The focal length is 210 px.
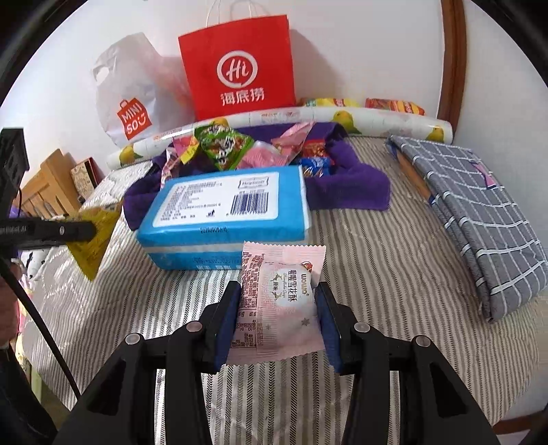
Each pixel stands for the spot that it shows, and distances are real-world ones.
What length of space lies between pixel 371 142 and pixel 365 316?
356mm

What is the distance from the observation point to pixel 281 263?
12.7 cm

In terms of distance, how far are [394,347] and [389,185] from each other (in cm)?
22.2

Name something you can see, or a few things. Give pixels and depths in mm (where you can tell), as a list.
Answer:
- folded grey checked cloth (480,205)
- tissue pack (225,212): 166 mm
- red paper bag (239,68): 326 mm
- pink snack packet (281,301): 101 mm
- fruit-print roll (376,119): 353 mm
- white Miniso bag (134,89): 299 mm

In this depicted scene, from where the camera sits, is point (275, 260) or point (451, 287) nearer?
point (275, 260)

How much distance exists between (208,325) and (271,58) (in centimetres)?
44.9

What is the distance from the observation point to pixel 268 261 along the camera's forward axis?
0.418 ft

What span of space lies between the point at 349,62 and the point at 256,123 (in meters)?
0.321

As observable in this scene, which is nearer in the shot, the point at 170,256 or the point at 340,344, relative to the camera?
the point at 340,344

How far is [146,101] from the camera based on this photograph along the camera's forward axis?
0.333 meters

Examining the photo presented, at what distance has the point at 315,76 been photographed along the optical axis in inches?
16.77

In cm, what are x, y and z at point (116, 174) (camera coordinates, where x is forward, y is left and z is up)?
(40.6, 41.5, 15.0)

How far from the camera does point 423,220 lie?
21.8 cm

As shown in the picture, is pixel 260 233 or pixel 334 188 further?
pixel 334 188

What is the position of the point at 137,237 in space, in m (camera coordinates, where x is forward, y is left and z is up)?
(0.166, 0.132, -0.004)

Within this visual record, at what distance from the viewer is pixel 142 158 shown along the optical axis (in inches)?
15.95

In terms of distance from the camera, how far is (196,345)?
0.223 feet

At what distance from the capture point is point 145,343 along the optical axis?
64 millimetres
